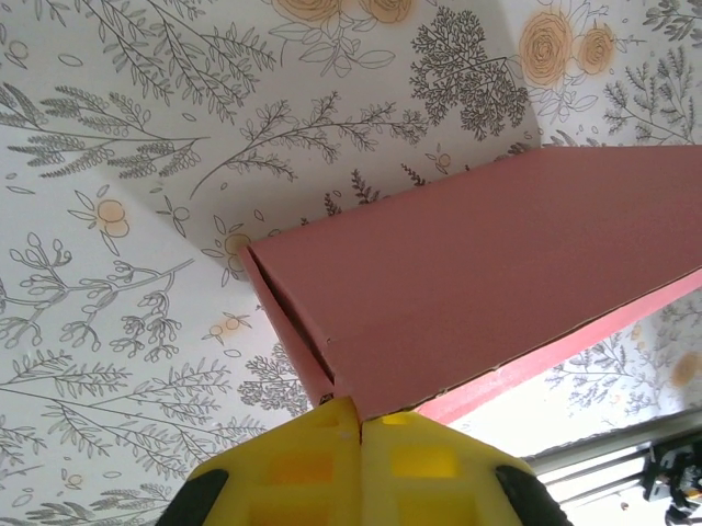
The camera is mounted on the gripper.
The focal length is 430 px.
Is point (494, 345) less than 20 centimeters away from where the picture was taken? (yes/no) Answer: yes
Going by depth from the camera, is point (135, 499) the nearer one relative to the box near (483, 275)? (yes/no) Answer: no
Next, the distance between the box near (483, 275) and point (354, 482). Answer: ~80 millimeters
